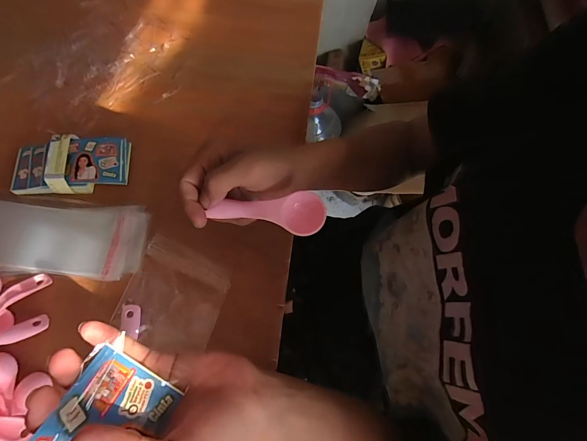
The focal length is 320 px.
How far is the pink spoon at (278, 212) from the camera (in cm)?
26.7
